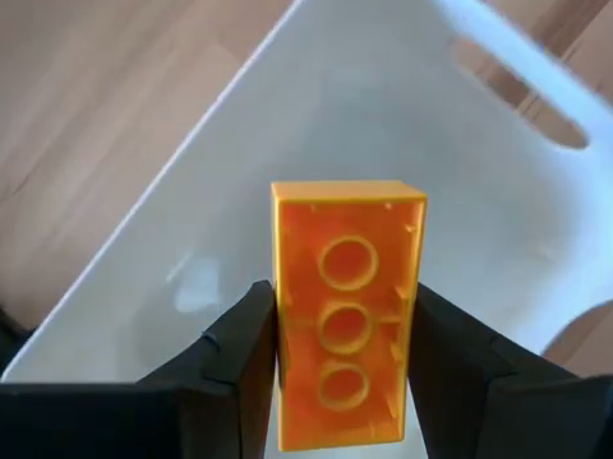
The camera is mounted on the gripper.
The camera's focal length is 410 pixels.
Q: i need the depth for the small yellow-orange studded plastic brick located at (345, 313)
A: roughly 3.7 in
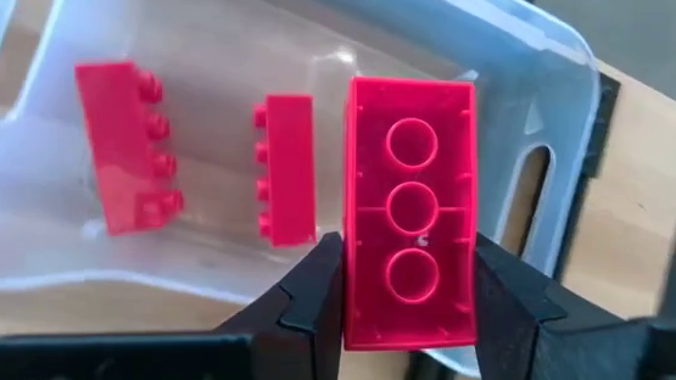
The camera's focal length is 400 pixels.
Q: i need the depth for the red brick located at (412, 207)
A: roughly 3.6 in
